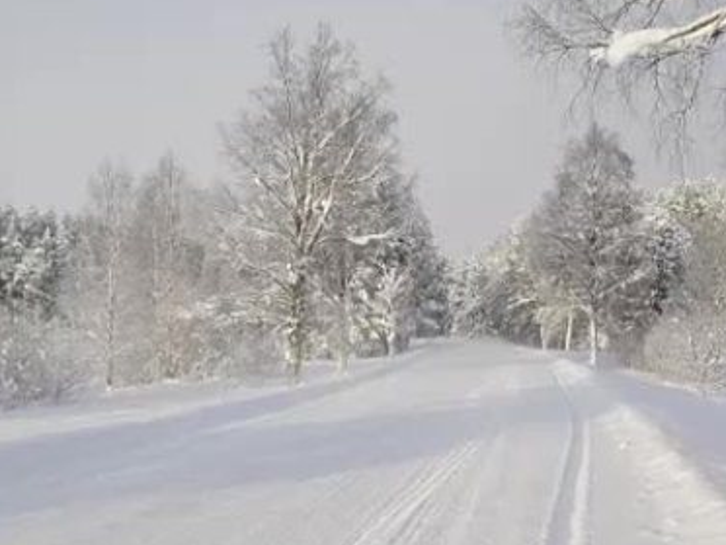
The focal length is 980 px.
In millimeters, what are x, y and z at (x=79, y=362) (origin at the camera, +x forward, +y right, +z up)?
(22789, -6523, -2075)

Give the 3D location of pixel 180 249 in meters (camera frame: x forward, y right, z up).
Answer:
(40.77, -7.50, 0.95)

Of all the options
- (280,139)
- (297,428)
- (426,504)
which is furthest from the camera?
(280,139)

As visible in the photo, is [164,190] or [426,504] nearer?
[426,504]

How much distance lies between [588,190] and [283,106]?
21974 millimetres

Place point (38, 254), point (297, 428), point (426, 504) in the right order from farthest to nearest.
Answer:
point (38, 254), point (297, 428), point (426, 504)

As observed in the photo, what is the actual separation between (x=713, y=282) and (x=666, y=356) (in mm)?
3427

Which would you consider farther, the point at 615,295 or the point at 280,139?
the point at 615,295

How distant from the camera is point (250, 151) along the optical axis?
30.4m

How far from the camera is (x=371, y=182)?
102 ft

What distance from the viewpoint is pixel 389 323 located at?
54831 mm

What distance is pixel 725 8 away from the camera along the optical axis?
10416 mm

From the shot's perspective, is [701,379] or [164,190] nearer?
[701,379]

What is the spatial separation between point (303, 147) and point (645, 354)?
19.9 meters

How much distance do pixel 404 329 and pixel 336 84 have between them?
36994mm

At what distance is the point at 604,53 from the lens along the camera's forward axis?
1071 centimetres

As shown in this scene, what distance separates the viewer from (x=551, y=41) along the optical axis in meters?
10.9

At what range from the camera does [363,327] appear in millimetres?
53553

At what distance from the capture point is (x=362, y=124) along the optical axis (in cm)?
3136

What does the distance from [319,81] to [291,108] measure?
125 cm

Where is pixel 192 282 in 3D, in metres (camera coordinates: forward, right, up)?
(38.60, -6.66, -0.39)

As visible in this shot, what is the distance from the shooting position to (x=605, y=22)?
1080 centimetres

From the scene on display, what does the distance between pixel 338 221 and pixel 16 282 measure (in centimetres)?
5473
